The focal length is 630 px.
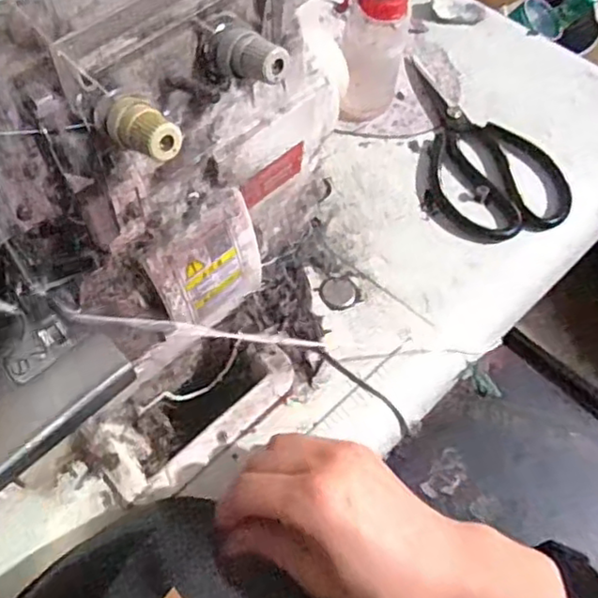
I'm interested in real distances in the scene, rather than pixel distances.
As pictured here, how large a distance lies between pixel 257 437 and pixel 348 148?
246 mm

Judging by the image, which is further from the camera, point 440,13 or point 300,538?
point 440,13

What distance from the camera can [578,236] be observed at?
0.50 m

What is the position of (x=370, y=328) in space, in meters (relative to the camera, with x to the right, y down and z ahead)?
(0.046, 0.018, 0.447)

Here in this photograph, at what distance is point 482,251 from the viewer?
48.2cm

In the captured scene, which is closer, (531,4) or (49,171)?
(49,171)

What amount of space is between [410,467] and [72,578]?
0.23 metres

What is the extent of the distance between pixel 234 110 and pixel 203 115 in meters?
0.02

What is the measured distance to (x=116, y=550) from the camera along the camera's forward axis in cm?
34.7

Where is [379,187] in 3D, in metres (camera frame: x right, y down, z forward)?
(0.060, -0.089, 0.501)

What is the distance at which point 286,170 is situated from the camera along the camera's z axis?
418 millimetres

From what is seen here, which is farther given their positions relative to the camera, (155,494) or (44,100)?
(155,494)

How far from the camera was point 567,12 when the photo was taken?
629mm

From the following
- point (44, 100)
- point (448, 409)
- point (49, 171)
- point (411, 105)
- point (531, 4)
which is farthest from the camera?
point (531, 4)

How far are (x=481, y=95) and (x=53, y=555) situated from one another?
47.1 cm

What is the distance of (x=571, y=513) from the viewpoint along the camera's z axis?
0.45 metres

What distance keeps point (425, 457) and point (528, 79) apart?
1.056 ft

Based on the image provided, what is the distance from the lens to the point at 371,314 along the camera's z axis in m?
0.45

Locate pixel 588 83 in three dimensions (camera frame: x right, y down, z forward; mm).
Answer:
(236, -182, 554)

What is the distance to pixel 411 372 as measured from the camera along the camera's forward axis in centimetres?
44.3

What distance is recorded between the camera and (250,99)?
1.119 feet

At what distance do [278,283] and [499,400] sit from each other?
0.17 m

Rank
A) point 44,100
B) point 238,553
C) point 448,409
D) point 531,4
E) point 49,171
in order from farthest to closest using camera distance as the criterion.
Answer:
1. point 531,4
2. point 448,409
3. point 238,553
4. point 49,171
5. point 44,100
